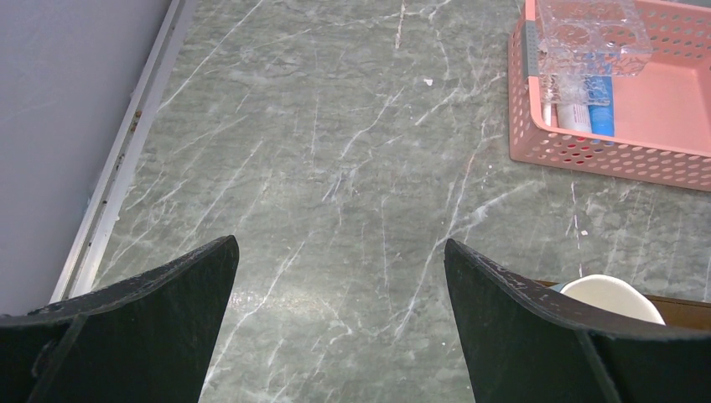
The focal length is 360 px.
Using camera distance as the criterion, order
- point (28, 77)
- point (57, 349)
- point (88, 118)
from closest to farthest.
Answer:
1. point (57, 349)
2. point (28, 77)
3. point (88, 118)

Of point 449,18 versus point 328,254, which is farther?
point 449,18

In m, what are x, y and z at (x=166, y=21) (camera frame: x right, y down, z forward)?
(-0.261, -0.253, 0.497)

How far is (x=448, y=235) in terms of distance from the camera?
1.305 feet

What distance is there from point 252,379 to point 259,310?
6.2 cm

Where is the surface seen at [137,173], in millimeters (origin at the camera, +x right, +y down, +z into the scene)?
(-241, -34, 399)

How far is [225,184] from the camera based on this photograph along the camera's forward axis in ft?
1.319

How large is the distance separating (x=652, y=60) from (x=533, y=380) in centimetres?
61.3

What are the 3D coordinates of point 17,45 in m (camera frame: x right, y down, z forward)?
(-0.296, -0.139, 0.315)

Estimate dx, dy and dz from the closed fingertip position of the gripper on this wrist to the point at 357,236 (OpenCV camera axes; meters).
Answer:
(0.009, 0.018, 0.241)

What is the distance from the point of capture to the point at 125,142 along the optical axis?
0.433 meters

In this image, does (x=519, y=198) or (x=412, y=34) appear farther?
(x=412, y=34)

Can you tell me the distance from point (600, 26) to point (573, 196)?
18.6 cm

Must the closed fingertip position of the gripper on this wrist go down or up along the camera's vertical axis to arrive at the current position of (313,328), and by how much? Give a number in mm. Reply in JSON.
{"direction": "down", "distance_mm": 105}

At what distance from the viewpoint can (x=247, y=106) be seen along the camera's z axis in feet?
1.437

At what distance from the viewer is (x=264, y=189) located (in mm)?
403

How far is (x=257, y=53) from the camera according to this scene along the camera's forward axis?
0.467 metres

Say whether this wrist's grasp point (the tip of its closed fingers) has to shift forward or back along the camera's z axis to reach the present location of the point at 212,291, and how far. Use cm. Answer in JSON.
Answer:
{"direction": "back", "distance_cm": 2.5}

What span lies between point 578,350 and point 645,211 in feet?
1.561

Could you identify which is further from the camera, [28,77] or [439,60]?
[439,60]

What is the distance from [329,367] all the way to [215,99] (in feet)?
1.088

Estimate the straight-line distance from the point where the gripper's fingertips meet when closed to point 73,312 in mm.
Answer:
92

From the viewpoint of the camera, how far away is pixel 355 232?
39.3 centimetres

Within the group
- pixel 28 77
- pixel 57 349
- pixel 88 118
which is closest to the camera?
pixel 57 349

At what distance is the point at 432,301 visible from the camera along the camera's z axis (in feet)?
1.220

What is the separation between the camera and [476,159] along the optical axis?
0.433m

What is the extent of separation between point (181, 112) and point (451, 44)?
36.1cm
